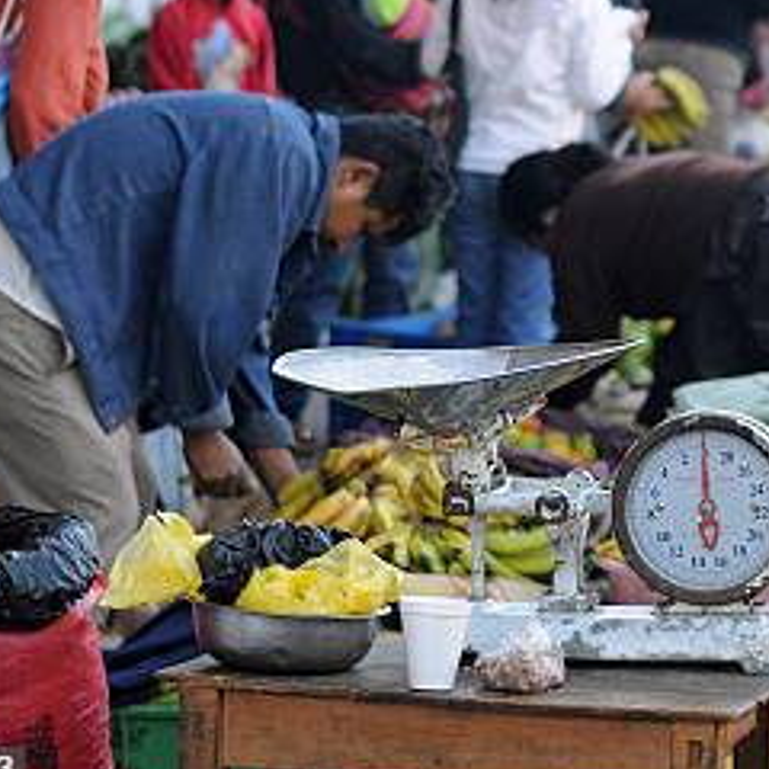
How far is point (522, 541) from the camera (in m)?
7.082
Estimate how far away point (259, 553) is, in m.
5.125
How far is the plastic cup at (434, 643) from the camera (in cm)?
481.6
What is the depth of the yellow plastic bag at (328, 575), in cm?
496.9
